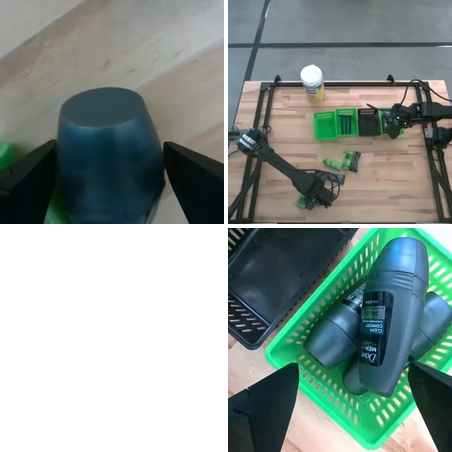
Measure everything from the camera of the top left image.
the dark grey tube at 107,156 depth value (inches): 3
